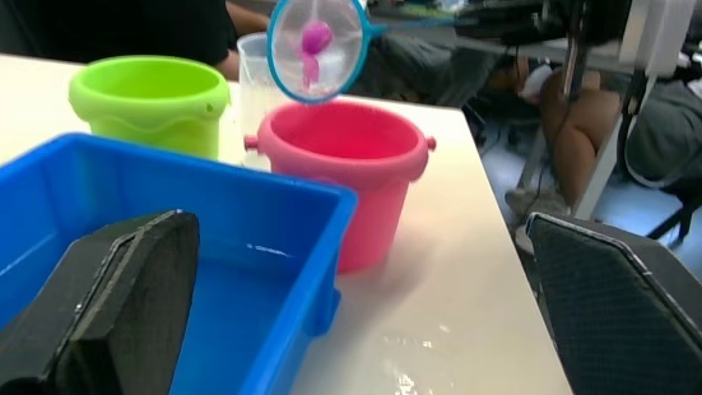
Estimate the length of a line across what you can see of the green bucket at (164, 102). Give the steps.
Real size ≈ 10.7 cm
Edge pixels: (72, 82), (220, 114)
Apparent size = √((220 - 72)² + (114 - 82)²) = 151 px
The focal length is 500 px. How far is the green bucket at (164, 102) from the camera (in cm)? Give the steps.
Distance from the camera = focal length × real size / apparent size = 500 × 10.7 / 151 = 35.4 cm
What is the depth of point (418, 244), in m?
0.387
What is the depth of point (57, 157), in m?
0.300
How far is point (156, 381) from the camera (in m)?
0.072
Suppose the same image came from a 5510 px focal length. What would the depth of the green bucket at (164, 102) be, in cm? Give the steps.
Distance from the camera = focal length × real size / apparent size = 5510 × 10.7 / 151 = 390.4 cm
